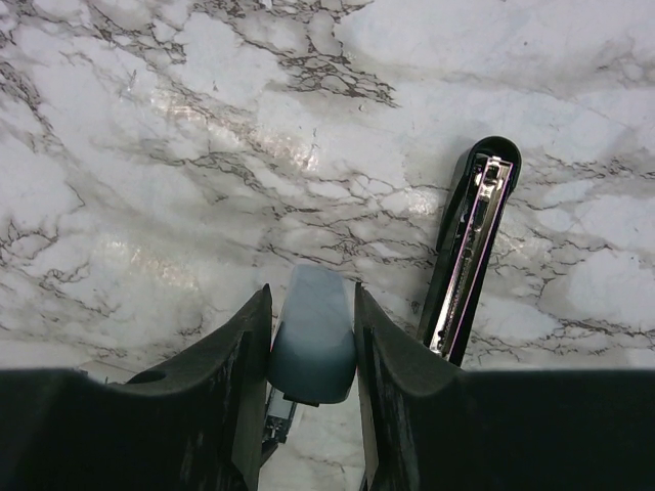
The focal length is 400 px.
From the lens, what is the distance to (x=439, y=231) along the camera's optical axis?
234 mm

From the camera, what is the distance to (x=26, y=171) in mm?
237

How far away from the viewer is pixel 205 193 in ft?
0.775

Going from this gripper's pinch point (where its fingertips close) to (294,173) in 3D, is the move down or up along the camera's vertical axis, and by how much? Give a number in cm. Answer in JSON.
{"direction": "up", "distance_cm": 6.3}

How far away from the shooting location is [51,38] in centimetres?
22.7

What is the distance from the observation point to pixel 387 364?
0.080 m

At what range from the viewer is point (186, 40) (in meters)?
0.225

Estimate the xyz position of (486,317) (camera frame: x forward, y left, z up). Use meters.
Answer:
(0.241, -0.094, -0.042)

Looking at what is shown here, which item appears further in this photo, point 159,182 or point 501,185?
point 159,182

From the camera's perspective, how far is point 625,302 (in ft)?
0.780

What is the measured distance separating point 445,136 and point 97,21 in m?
0.208

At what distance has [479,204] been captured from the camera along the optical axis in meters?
0.204

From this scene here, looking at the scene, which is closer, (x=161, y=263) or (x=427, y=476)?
(x=427, y=476)

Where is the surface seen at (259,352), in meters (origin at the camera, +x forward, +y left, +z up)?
(0.118, 0.021, -0.031)

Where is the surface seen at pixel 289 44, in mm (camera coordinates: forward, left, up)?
(224, 23, 114)

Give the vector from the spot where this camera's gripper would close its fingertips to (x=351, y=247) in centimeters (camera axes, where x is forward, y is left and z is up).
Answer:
(8.9, -1.9, 2.0)

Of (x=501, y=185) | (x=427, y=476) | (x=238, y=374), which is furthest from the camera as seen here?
(x=501, y=185)

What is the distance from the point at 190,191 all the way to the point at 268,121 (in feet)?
0.202

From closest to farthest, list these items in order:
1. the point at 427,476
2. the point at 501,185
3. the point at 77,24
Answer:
the point at 427,476, the point at 501,185, the point at 77,24

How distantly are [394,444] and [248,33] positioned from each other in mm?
228

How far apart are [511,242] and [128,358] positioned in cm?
24.4

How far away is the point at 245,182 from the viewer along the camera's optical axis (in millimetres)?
235

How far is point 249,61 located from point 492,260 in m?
0.181

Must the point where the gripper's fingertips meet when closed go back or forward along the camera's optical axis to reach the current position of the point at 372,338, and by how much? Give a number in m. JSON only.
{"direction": "back", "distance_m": 0.050}

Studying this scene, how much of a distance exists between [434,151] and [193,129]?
13.9 centimetres

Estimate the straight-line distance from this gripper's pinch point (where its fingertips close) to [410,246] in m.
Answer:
0.105
